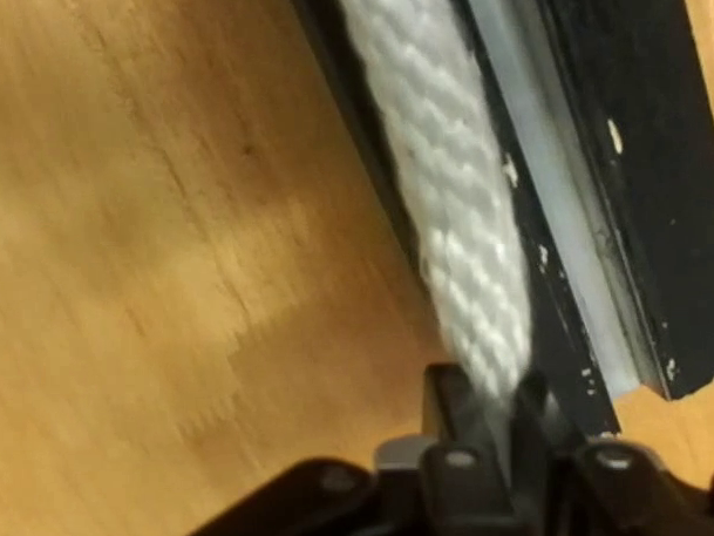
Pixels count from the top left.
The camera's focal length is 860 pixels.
**Question:** how far away is point (629, 470) from the camera in this shot
[A] 21.3 cm
[B] 36.8 cm
[C] 12.4 cm
**Answer:** C

**Question:** Which object has the greater depth, point (278, 216) or point (381, 60)?
[A] point (381, 60)
[B] point (278, 216)
**Answer:** B

**Question:** What depth would a depth sensor at the camera report for point (135, 31)?
[A] 43.2 cm
[B] 19.7 cm
**Answer:** B

**Question:** What distance is point (420, 517) from the camera at?
[A] 5.5 cm
[B] 11.9 cm
[C] 2.6 cm
**Answer:** B

**Question:** Find the distance between point (420, 517) and point (278, 216).
[A] 11.6 cm
[B] 6.4 cm
**Answer:** A

**Question:** Estimate depth: point (388, 272).
[A] 51.2 cm
[B] 23.3 cm
**Answer:** B

